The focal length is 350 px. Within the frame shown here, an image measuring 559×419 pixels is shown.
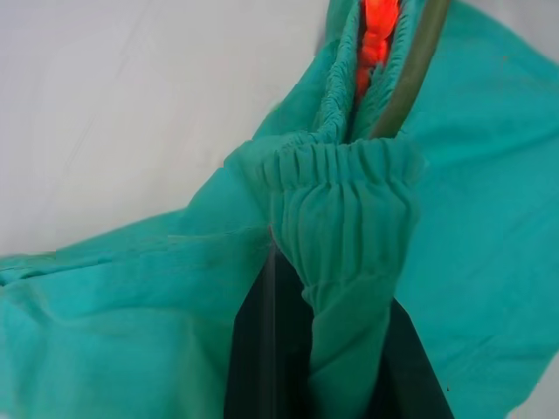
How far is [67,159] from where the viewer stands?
261mm

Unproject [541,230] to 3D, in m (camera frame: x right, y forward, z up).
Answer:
(0.132, 0.172, -0.009)

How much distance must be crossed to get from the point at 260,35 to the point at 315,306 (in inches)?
11.11

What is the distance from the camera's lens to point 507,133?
18.1cm

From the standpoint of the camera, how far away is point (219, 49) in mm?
287

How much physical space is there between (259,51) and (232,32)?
1.41 inches

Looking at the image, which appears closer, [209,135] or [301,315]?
[301,315]

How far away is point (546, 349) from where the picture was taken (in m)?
0.154

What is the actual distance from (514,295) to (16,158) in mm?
347

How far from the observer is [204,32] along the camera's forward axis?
11.73 inches

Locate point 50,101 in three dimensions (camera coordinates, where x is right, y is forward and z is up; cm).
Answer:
(-19.5, 28.8, 9.4)

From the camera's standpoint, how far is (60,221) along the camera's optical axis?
23.9cm

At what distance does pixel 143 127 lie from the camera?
0.264 m

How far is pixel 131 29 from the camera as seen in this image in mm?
312

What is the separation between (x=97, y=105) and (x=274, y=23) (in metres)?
0.164

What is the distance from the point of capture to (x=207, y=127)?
0.257 m

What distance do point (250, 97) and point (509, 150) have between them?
175mm

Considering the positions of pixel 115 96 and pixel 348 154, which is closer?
pixel 348 154

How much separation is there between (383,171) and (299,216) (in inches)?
0.66

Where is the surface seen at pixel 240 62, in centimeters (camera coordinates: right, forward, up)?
(-3.2, 27.8, 12.2)
